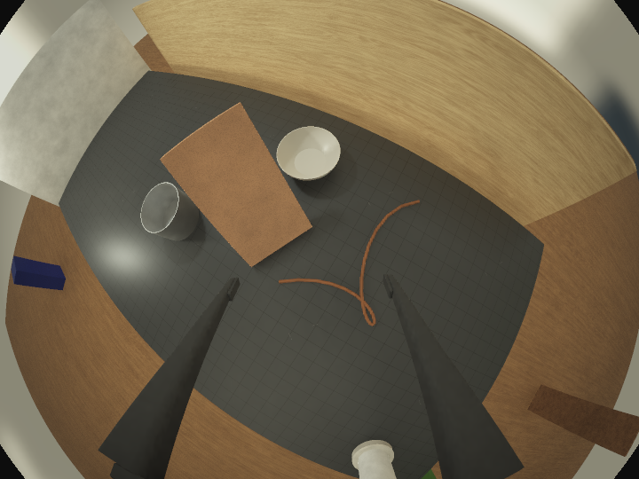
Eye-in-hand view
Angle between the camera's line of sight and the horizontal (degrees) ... 77
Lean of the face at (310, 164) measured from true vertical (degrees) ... 90
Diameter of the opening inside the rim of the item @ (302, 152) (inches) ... 5
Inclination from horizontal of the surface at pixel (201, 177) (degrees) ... 53
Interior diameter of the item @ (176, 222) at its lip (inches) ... 4
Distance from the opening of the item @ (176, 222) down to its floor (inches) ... 3
